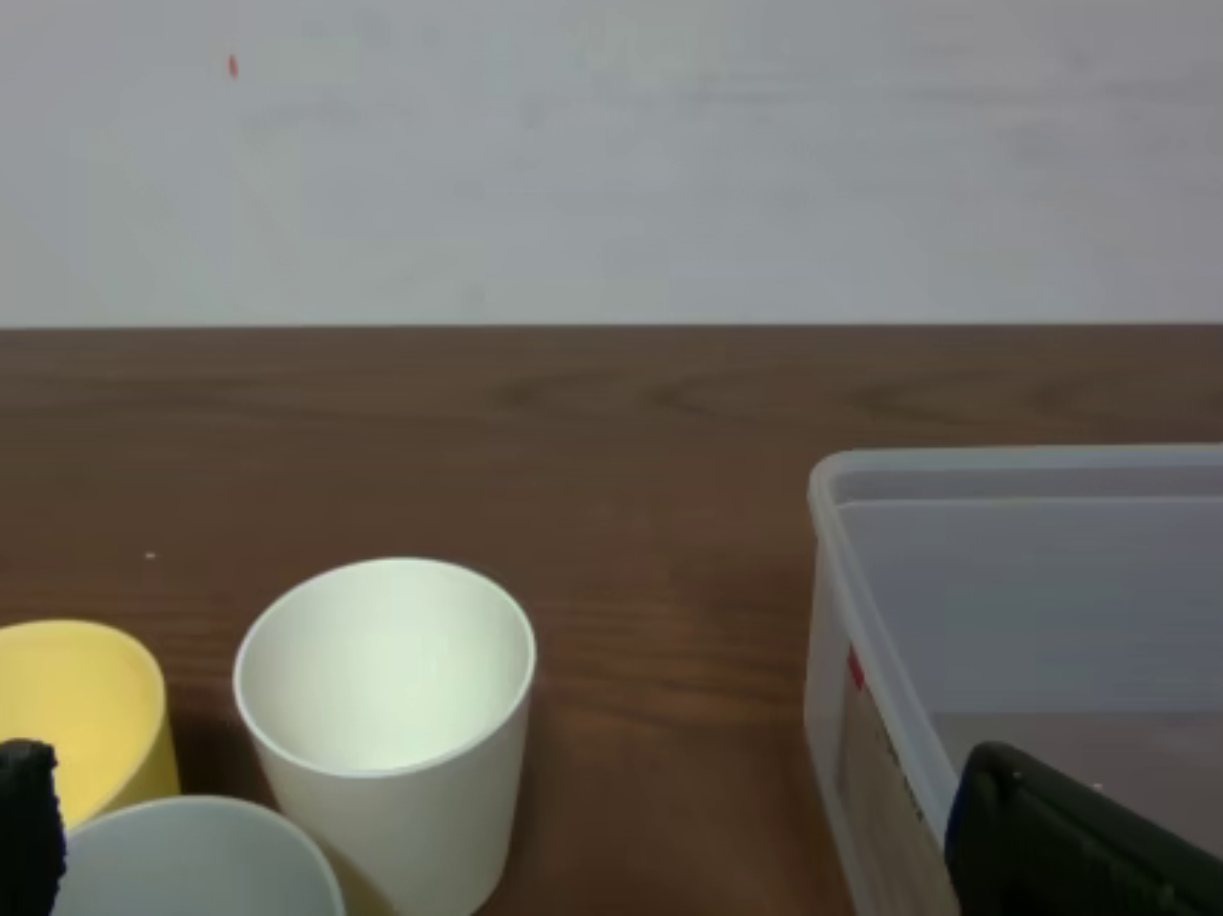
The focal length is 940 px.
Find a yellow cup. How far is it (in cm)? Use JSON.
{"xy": [55, 681], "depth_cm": 25.8}
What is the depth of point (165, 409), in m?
0.539
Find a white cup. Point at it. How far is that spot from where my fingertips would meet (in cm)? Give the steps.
Where the fingertips would meet: at (484, 793), depth: about 9.5 cm
White cup: at (386, 661), depth: about 28.2 cm
Ahead = object depth - fingertip depth = 28.2 - 9.5 = 18.7 cm
Right of the fingertips: about -3.2 cm
Down from the fingertips: about 2.6 cm
Distance = sqrt(ahead^2 + right^2 + down^2) = sqrt(18.7^2 + (-3.2)^2 + 2.6^2) = 19.1 cm
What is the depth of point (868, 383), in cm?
53.4
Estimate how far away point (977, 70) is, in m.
0.510
